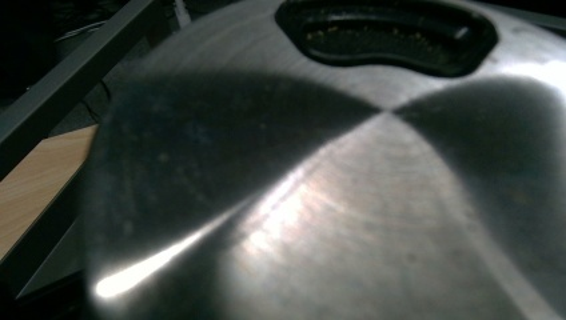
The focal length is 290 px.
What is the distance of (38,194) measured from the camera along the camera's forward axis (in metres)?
0.470

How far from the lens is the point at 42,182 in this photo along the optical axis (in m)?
0.484
